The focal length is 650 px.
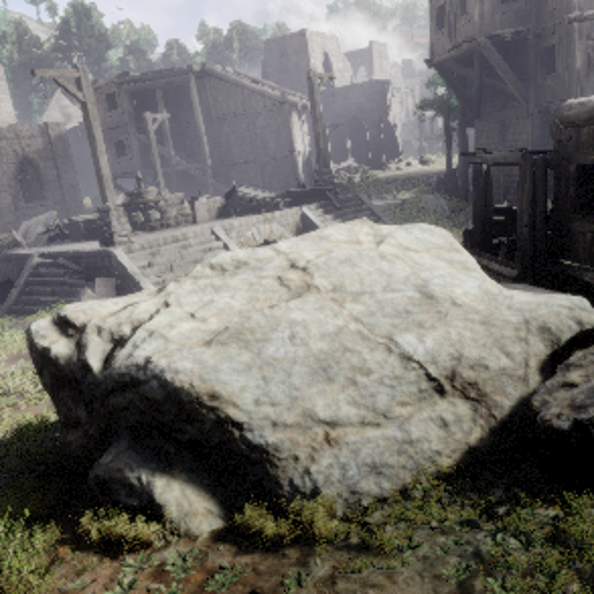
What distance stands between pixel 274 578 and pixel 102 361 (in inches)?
118

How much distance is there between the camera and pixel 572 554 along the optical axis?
4.80 metres

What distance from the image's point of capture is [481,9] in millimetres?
25516

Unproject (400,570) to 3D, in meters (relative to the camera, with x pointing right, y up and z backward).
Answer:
(0.82, -2.16, -4.90)

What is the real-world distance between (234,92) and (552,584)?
41003 mm

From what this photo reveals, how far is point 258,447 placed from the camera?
19.8 feet

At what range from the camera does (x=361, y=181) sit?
46689mm

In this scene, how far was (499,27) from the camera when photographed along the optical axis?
84.6ft

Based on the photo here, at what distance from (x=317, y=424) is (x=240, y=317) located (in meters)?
1.71

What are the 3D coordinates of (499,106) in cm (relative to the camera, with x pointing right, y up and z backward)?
(883, 811, -2901)

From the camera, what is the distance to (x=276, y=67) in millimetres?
55452

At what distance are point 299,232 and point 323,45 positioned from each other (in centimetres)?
3732

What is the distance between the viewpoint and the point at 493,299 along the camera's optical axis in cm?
802

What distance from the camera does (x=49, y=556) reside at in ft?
19.1

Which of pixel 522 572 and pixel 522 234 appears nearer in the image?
pixel 522 572

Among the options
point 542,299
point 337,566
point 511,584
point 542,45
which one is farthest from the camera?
point 542,45

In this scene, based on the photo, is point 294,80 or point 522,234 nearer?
point 522,234

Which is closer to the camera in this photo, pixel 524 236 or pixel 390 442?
pixel 390 442

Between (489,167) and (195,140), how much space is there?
30.7 meters

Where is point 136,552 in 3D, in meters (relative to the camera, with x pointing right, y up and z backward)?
(-1.44, -2.31, -5.65)

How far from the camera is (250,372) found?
6414 mm

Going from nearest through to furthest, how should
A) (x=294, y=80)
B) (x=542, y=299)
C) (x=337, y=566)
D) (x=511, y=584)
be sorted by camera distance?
1. (x=511, y=584)
2. (x=337, y=566)
3. (x=542, y=299)
4. (x=294, y=80)

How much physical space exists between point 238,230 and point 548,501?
1654cm
